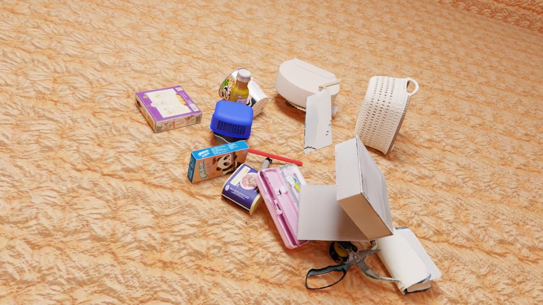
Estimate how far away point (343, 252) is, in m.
0.909
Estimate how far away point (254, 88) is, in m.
1.170
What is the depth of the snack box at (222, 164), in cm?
99.8
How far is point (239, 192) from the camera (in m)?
0.953
